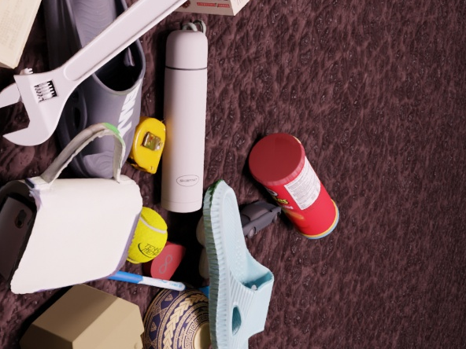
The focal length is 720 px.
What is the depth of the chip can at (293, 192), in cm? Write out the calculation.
Edges: (259, 139), (334, 228)
Physical size across the view ~ 18.5 cm
Size in pixels = sqrt((334 - 259)**2 + (228 - 139)**2) = 116 px
Distance from the camera = focal length * physical size / size in pixels = 720 * 18.5 / 116 = 114.8 cm
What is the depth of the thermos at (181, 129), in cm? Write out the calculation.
Edges: (187, 22), (182, 213)
Physical size across the view ~ 23.7 cm
Size in pixels = sqrt((187 - 182)**2 + (213 - 22)**2) = 191 px
Distance from the camera = focal length * physical size / size in pixels = 720 * 23.7 / 191 = 89.3 cm
